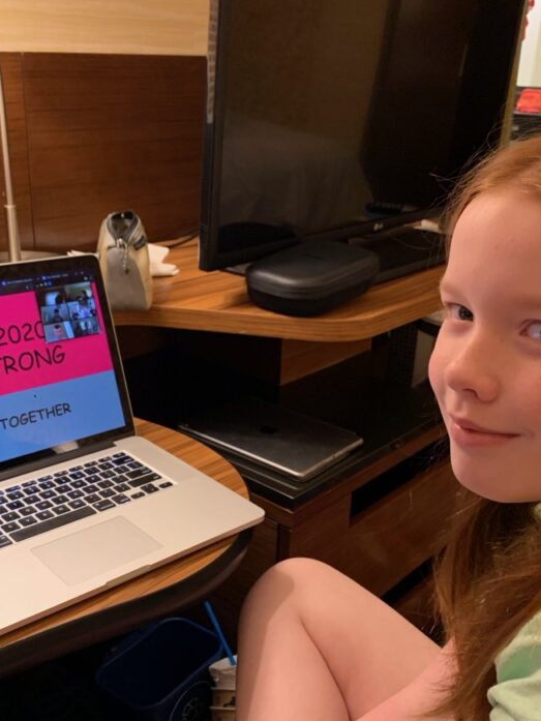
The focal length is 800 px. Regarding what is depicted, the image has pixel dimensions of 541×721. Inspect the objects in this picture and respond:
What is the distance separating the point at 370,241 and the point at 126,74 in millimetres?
566

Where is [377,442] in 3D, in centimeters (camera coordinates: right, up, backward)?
(17, -13, -126)

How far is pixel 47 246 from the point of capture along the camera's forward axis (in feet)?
4.24

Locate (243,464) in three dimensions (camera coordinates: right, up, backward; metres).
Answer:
(-0.04, -0.15, -1.15)

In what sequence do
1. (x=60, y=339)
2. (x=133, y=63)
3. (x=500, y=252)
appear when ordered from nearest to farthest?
(x=500, y=252)
(x=60, y=339)
(x=133, y=63)

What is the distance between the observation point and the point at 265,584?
101 cm

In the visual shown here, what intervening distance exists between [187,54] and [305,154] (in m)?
0.38

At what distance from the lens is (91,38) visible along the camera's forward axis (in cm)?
131

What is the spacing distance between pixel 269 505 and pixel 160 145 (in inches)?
27.4

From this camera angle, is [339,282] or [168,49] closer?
[339,282]

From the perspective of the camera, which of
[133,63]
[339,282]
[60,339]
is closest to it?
[60,339]

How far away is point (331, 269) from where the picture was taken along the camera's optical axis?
3.79 feet

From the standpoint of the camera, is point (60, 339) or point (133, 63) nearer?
point (60, 339)

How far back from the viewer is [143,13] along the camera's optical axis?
1.38 m

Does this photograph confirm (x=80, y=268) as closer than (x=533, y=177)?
No

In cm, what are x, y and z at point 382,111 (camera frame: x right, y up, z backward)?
(19, 43, -140)

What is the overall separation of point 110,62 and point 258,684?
3.25ft

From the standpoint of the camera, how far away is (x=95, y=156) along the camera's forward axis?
1.33 meters

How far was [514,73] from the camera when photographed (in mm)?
2144

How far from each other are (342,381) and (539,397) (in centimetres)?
94

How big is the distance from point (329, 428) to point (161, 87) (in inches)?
26.4

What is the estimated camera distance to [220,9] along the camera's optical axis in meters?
1.03

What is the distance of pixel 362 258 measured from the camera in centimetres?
124
